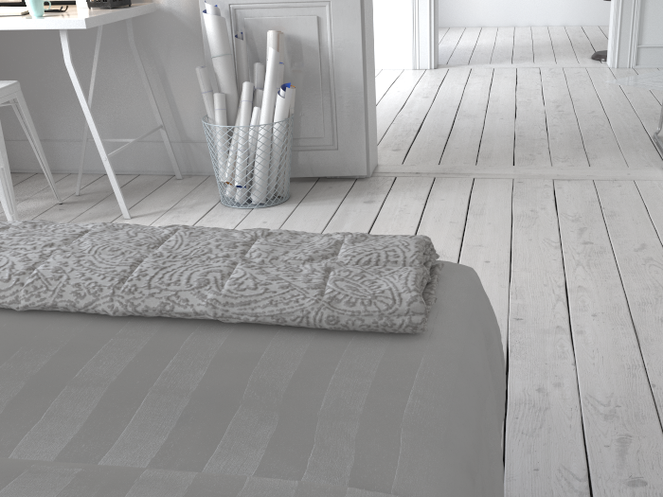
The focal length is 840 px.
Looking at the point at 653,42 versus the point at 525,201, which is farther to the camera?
the point at 653,42

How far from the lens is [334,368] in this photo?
1.06m

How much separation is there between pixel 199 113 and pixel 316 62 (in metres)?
0.63

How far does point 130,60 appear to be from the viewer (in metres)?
3.85

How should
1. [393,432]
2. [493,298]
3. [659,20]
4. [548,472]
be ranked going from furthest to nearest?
[659,20]
[493,298]
[548,472]
[393,432]

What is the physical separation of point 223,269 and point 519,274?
5.37 ft

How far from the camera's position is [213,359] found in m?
1.09

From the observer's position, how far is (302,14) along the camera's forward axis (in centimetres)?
353

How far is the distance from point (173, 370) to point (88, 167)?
3223 millimetres

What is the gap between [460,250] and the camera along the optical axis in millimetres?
2965

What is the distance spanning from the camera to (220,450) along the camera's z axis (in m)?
0.91

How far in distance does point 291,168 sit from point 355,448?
2.92 meters

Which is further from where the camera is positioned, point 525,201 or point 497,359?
point 525,201

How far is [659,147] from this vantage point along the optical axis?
408 cm

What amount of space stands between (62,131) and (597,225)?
2.49 m

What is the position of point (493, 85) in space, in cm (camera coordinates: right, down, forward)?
(113, -113, 580)

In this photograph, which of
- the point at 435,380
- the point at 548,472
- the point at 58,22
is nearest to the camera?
the point at 435,380

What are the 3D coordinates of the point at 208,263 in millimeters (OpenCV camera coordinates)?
(-182, 23, 1265)

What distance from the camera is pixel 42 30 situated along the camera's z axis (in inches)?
153

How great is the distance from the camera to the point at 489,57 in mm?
7026

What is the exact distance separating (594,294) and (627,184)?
1.21 m

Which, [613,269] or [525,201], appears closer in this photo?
[613,269]

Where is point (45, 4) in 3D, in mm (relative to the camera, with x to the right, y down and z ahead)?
(-1232, -1056, 3741)
